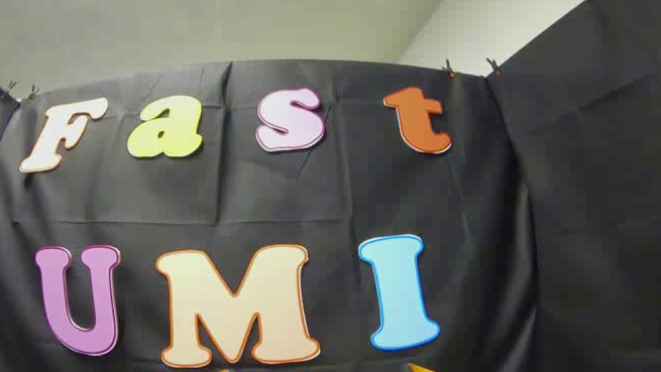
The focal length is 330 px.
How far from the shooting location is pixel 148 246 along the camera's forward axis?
2.115 ft

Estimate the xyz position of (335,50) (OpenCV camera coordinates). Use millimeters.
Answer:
(39, -1010, 1948)

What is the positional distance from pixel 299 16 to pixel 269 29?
0.635ft

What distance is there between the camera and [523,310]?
30.79 inches

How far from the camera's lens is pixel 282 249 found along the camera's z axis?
70.8 centimetres

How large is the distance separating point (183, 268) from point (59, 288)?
0.35 metres

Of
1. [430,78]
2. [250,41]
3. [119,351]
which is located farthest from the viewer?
[250,41]

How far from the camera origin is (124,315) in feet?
1.87

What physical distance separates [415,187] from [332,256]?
0.32 meters

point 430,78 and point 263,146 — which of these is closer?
point 263,146

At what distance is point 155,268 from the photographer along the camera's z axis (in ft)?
2.06

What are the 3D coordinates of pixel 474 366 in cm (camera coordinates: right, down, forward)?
(40.7, 54.4, 68.9)

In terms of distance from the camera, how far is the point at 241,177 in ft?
2.51

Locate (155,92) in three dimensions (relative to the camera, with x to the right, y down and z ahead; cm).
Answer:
(-51.0, -33.6, 82.7)

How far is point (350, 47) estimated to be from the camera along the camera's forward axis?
6.368 ft

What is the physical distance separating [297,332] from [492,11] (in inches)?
66.97

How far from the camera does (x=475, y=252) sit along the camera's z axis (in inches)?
31.94

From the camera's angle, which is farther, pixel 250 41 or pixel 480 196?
pixel 250 41

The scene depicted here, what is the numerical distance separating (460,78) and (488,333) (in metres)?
1.02

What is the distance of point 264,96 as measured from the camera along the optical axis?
2.902 feet

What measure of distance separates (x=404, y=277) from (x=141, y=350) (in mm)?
662

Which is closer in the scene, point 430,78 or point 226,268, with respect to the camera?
point 226,268

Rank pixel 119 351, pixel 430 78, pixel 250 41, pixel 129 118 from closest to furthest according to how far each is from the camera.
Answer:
pixel 119 351 → pixel 129 118 → pixel 430 78 → pixel 250 41
